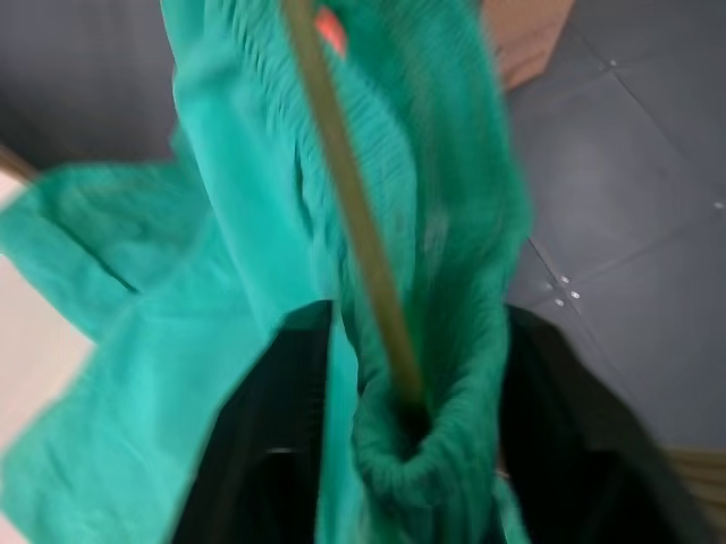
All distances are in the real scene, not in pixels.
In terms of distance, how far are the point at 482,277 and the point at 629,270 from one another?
1017 millimetres

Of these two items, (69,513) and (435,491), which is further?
(69,513)

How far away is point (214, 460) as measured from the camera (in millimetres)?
60

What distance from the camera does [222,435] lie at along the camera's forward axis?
63mm

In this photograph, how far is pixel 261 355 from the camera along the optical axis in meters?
0.073

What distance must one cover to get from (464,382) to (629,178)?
111.1 centimetres

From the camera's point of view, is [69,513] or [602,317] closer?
[69,513]

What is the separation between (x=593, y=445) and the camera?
60mm

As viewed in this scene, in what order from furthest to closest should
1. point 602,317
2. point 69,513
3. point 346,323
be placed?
point 602,317 → point 69,513 → point 346,323

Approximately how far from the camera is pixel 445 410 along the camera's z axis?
0.068 m

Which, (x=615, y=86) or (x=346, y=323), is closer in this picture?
(x=346, y=323)

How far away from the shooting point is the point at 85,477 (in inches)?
8.22

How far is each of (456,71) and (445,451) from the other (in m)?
0.078

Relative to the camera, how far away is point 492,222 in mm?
89

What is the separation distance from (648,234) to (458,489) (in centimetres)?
108.4

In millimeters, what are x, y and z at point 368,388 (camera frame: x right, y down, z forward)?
(2, 19, 73)

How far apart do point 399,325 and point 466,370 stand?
0.043 ft

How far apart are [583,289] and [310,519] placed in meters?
0.988

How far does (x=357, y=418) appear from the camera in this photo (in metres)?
0.069

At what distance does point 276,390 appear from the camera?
6.8 centimetres

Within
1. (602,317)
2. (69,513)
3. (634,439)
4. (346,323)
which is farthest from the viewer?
(602,317)

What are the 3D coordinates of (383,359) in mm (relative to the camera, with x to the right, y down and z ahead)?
(4, 15, 74)

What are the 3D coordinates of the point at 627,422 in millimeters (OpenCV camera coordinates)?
(38, 21, 62)
